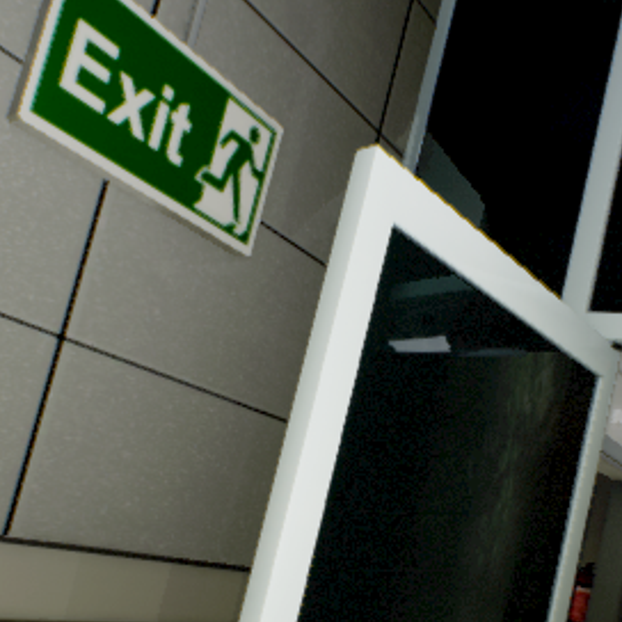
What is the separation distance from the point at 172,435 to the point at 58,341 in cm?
37

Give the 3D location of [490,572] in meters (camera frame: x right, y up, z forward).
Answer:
(0.40, -0.58, 1.50)

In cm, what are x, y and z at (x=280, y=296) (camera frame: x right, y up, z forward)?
(-8, 2, 214)

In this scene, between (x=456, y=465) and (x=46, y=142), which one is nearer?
(x=456, y=465)

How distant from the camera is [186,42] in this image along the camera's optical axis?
6.24 feet

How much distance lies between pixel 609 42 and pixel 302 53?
89 centimetres

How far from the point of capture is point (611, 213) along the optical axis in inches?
79.2

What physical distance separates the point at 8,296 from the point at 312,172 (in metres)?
0.97

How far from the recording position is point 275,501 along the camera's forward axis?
1129mm

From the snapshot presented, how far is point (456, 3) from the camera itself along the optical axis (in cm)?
272

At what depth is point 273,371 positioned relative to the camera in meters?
2.12

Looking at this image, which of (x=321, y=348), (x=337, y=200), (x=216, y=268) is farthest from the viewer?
(x=337, y=200)

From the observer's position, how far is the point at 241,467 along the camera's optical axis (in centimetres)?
202

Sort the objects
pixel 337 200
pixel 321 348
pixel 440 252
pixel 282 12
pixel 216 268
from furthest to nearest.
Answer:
pixel 337 200 → pixel 282 12 → pixel 216 268 → pixel 440 252 → pixel 321 348

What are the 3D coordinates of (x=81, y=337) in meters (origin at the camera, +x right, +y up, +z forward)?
(-0.50, -0.08, 1.70)

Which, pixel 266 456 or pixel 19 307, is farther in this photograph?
pixel 266 456

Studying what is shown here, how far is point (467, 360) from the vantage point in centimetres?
146

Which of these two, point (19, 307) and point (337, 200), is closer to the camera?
point (19, 307)

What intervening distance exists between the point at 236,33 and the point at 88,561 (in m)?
1.35

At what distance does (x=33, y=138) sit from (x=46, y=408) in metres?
0.55

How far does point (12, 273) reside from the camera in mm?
1598

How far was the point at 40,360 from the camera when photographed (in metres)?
1.63

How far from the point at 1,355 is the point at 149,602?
2.20 feet
